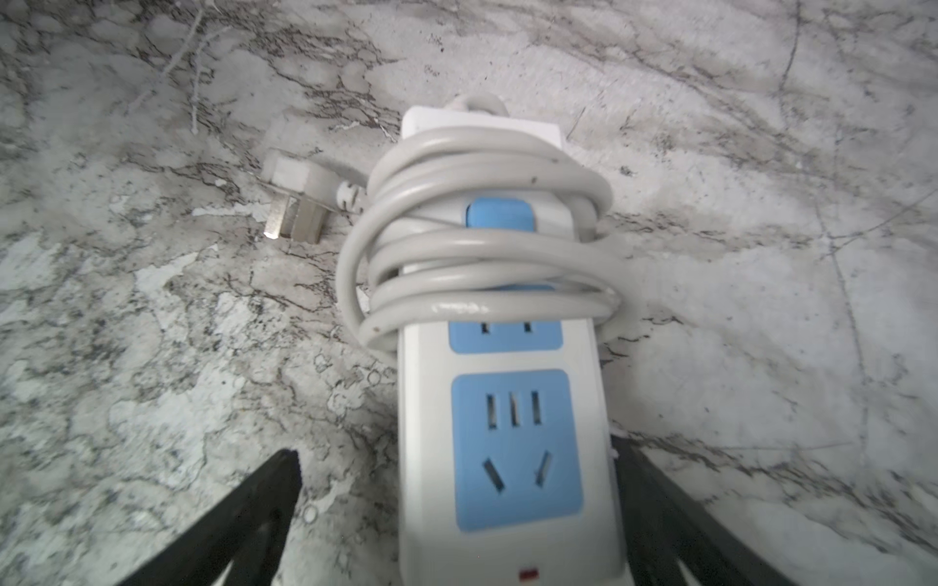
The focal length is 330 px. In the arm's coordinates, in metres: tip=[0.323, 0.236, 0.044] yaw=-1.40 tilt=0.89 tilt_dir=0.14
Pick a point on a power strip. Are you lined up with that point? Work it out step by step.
Power strip: pixel (509, 493)
Going straight down, the gripper lands at: (459, 471)
Error right in the picture ≈ 0.011 m
Error up in the picture ≈ -0.004 m
Picture right, in the arm's axes = (cos(yaw), sin(yaw)) = (cos(-1.40), sin(-1.40)) = (0.170, -0.985)
Picture up, in the arm's axes = (-sin(yaw), cos(yaw)) = (0.985, 0.170)
Move = error right × picture right + error up × picture up = 0.011 × (0.170, -0.985) + (-0.004) × (0.985, 0.170) = (-0.002, -0.012) m
Goal = tip + move = (0.323, 0.236) + (-0.002, -0.012) = (0.321, 0.224) m
Length of the move = √((-0.002)² + (-0.012)²) = 0.012 m
Lined up (within 0.02 m)? 0.012 < 0.02, so yes
